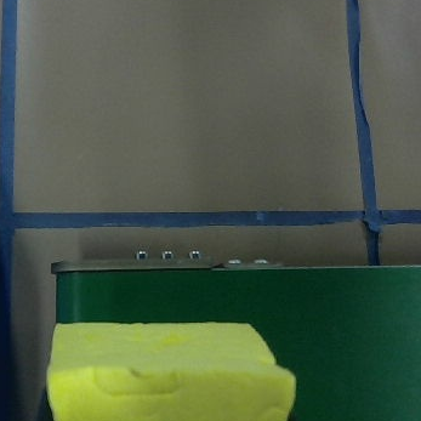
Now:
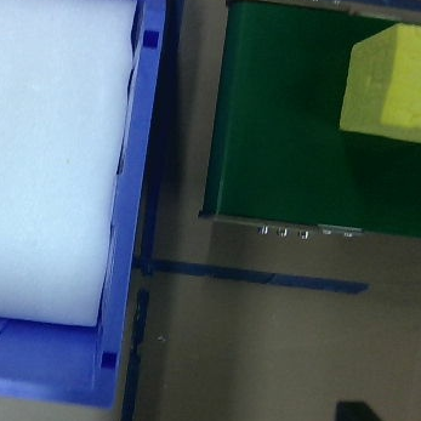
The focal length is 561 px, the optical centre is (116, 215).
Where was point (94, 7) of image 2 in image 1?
out of view
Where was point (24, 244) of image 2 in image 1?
out of view
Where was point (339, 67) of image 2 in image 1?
hidden
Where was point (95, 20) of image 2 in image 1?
out of view
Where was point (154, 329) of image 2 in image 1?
out of view
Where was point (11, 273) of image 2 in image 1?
out of view
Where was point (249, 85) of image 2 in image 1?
hidden
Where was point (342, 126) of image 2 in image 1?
out of view
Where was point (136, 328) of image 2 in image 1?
out of view
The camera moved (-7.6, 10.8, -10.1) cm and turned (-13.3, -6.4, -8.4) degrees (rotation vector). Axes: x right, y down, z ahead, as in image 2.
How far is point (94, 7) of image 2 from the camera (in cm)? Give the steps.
Match in image 1: out of view, so can't triangulate
Depth ≈ 41.8 cm
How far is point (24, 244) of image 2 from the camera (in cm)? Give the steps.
Match in image 1: out of view, so can't triangulate
Depth ≈ 42.6 cm
